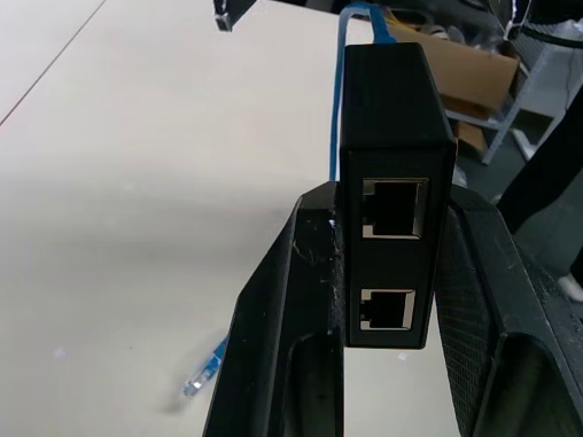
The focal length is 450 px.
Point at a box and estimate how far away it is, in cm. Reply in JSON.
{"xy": [393, 172], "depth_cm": 7.9}
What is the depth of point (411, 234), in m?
0.085
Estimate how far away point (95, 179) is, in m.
0.303
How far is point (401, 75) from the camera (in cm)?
9.6
